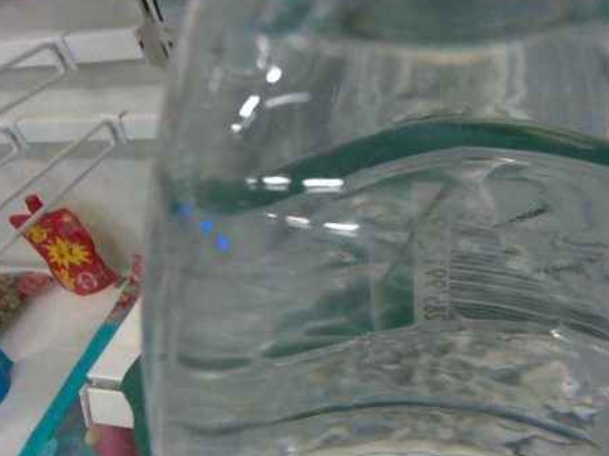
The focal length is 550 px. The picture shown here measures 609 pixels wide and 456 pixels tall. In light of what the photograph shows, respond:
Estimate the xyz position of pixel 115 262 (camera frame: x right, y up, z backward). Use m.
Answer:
(-0.287, -0.053, -0.867)

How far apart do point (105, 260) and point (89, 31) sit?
0.370 m

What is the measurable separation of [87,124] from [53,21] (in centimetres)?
11.7

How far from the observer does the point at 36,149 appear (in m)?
0.759

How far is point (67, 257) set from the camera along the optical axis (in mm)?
823

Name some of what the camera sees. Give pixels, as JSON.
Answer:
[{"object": "water bottle", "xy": [462, 249]}]

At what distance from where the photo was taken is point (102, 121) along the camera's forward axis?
0.656m

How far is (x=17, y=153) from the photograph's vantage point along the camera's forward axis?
721mm

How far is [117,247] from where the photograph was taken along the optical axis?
859 millimetres

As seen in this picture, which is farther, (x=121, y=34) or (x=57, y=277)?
(x=57, y=277)

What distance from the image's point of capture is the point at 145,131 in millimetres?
659

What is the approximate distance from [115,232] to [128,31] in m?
0.347

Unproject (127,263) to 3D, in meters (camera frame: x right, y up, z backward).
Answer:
(-0.270, -0.056, -0.873)

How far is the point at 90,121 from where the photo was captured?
0.675 meters

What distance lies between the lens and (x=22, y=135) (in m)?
0.711

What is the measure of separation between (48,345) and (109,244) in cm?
16.4
